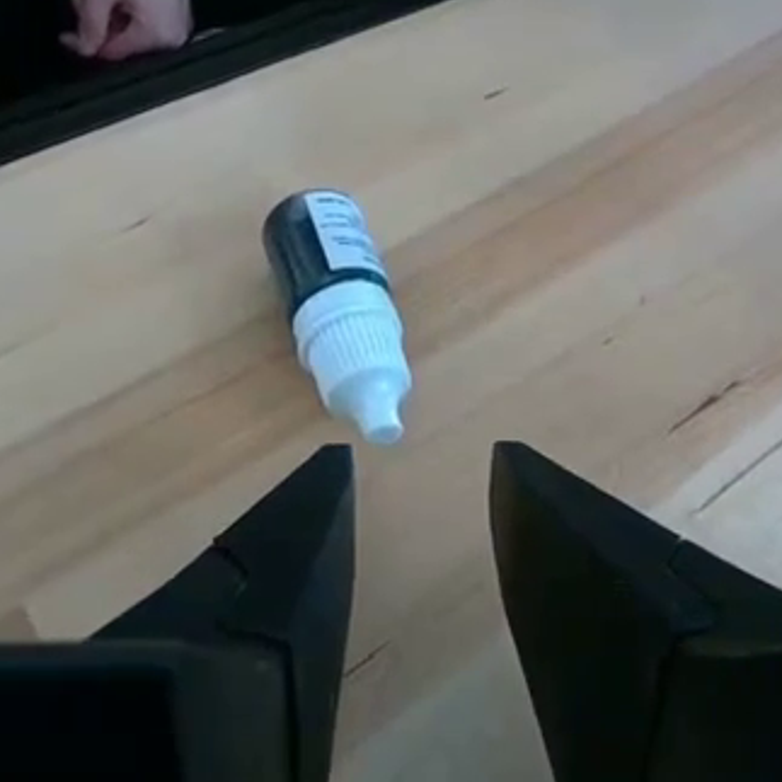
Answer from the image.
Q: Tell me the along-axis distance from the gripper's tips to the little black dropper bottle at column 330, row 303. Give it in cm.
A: Approx. 2.6 cm.
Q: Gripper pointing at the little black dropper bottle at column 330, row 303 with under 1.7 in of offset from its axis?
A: Yep.
